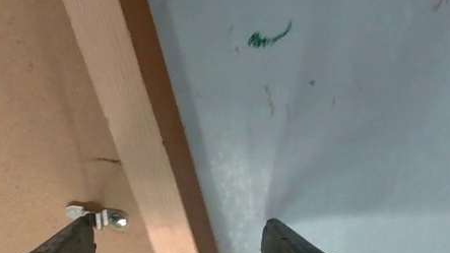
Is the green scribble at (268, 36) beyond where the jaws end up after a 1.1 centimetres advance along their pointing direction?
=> yep
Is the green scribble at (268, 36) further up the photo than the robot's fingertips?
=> yep
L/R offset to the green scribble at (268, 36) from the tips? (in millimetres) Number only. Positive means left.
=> -26
